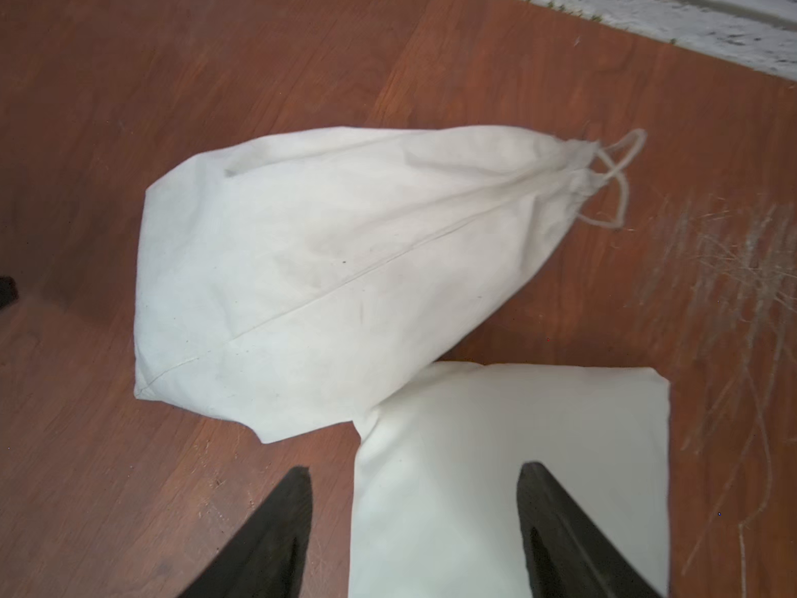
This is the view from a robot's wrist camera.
end effector tip to the drawstring near (634, 138) distance ... 30.1cm.
the bag near (331, 249) side relative to gripper (left/right) ... Left.
the bag near (331, 249) ahead of fingertips along the approach axis ... 10.9cm.
gripper-frame up/down to the bag near (331, 249) ... Up: 2.4cm.
